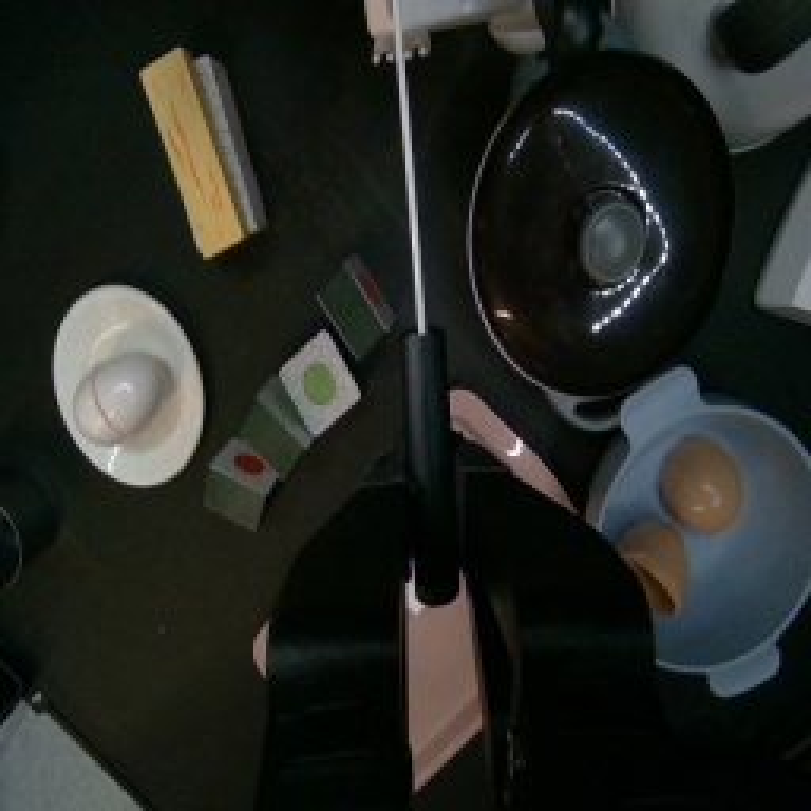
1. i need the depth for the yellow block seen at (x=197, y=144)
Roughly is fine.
0.26m
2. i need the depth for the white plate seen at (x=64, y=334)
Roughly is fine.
0.32m
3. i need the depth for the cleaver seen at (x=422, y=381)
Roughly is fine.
0.11m
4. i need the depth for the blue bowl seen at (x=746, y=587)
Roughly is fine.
0.29m
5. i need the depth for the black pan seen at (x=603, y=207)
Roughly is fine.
0.20m
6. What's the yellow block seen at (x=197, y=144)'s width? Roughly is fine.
0.04m
